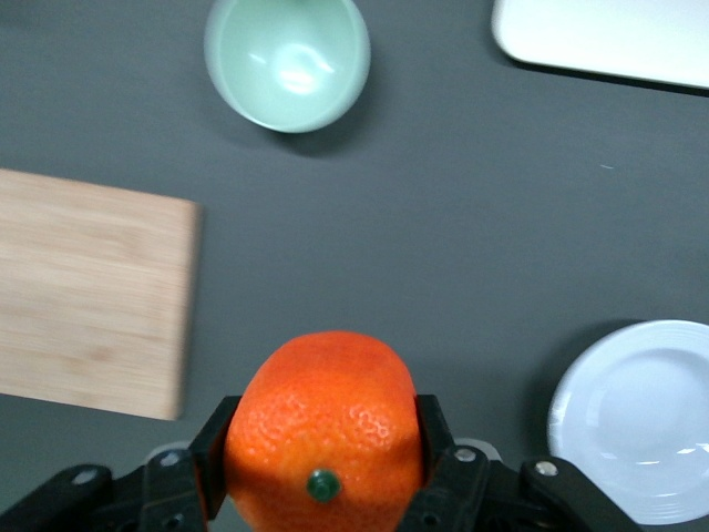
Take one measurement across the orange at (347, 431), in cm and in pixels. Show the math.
True span ~ 5.8 cm
Opposite edges: (228, 431), (418, 431)
Apparent span = 418 - 228 = 190 px
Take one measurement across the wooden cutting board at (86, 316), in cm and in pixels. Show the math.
True span ~ 23.9 cm
Opposite edges: (78, 405), (100, 187)
Apparent span = sqrt((100 - 78)**2 + (405 - 187)**2) = 219 px
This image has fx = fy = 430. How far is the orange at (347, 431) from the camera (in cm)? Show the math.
Distance from the camera = focal length * true span / apparent span = 430 * 5.8 / 190 = 13.1 cm
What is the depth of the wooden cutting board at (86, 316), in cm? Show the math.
Distance from the camera = focal length * true span / apparent span = 430 * 23.9 / 219 = 46.9 cm
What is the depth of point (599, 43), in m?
0.407
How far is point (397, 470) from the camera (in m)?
0.124
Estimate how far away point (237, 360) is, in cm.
46.6
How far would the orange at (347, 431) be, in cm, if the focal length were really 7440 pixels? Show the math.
Distance from the camera = focal length * true span / apparent span = 7440 * 5.8 / 190 = 227.1 cm
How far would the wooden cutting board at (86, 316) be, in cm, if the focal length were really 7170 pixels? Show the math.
Distance from the camera = focal length * true span / apparent span = 7170 * 23.9 / 219 = 782.5 cm
